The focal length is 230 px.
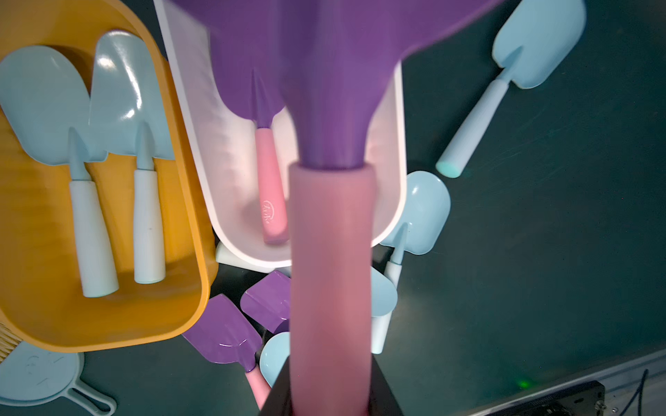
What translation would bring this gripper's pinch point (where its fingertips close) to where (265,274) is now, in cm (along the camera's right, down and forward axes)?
(-7.3, 0.7, 17.1)

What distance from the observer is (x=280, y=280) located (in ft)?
0.813

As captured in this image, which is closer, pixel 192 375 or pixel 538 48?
pixel 538 48

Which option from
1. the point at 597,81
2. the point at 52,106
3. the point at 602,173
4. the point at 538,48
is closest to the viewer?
the point at 52,106

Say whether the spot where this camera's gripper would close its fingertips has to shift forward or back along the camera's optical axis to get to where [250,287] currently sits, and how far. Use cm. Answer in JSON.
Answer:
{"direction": "forward", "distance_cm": 15.8}

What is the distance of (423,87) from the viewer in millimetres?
240

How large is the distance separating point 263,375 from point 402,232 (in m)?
0.231

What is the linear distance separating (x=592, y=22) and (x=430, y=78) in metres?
0.178

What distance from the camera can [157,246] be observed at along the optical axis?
0.755ft

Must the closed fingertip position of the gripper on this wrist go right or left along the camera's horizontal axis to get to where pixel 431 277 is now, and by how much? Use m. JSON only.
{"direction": "right", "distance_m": 0.128}

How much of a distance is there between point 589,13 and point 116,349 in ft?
2.026

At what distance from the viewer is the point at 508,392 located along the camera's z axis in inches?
13.84

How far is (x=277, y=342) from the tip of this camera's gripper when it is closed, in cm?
20.4

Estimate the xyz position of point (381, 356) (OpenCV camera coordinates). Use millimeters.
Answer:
(69, 169, 311)

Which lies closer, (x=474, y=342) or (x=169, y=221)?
(x=169, y=221)

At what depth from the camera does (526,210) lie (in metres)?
0.284

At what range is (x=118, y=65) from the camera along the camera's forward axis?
19.0cm

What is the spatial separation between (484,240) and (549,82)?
6.84 inches

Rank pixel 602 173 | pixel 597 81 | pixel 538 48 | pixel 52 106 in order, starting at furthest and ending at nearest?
pixel 602 173 → pixel 597 81 → pixel 538 48 → pixel 52 106

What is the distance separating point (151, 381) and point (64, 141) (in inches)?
10.29

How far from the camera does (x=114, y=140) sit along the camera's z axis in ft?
0.708

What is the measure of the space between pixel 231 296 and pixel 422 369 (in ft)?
0.892

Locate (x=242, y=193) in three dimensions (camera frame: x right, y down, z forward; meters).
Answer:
(-0.088, -0.025, 0.235)

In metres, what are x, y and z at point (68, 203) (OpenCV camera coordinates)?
(-0.255, -0.017, 0.227)

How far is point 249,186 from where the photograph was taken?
0.784ft

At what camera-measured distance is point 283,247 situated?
22.2cm

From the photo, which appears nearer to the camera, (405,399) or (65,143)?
(65,143)
